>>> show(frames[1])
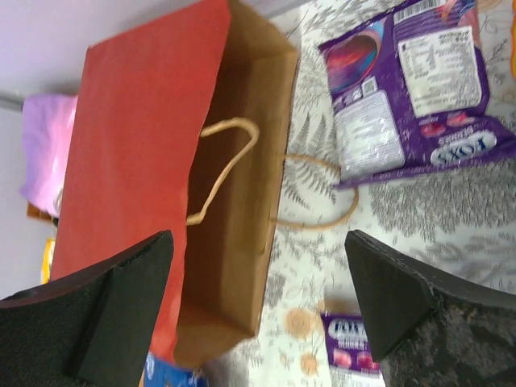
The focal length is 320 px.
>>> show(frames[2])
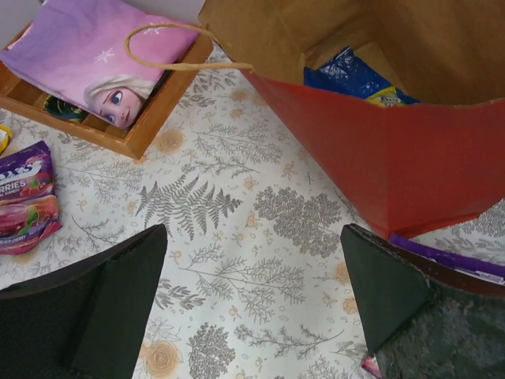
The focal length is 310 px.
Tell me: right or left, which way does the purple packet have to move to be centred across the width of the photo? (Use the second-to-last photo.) left
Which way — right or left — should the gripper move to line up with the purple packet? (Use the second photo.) left
